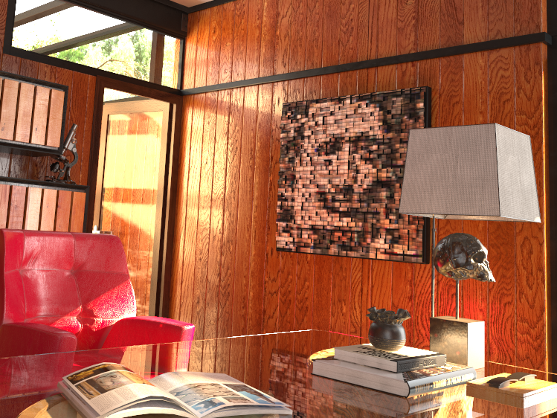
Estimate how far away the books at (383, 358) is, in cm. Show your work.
Edges: (333, 356), (446, 360)
Physical span ≈ 31.1 cm
Apparent span = sqrt((446 - 333)^2 + (360 - 356)^2) = 113 px
Focal length ≈ 660 px
Depth = focal length * physical span / apparent span = 660 * 31.1 / 113 = 181.6 cm
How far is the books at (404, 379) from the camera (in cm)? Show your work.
Edges: (312, 373), (474, 379)
Physical span ≈ 44.0 cm
Apparent span = sqrt((474 - 312)^2 + (379 - 373)^2) = 162 px
Depth = focal length * physical span / apparent span = 660 * 44.0 / 162 = 179.3 cm
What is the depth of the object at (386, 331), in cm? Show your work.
Edges: (389, 310), (389, 350)
Physical span ≈ 11.2 cm
Apparent span = 350 - 310 = 40 px
Depth = focal length * physical span / apparent span = 660 * 11.2 / 40 = 184.8 cm
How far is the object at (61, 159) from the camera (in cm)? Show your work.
Edges: (74, 123), (66, 182)
Physical span ≈ 34.1 cm
Apparent span = sqrt((74 - 66)^2 + (182 - 123)^2) = 60 px
Depth = focal length * physical span / apparent span = 660 * 34.1 / 60 = 375.1 cm
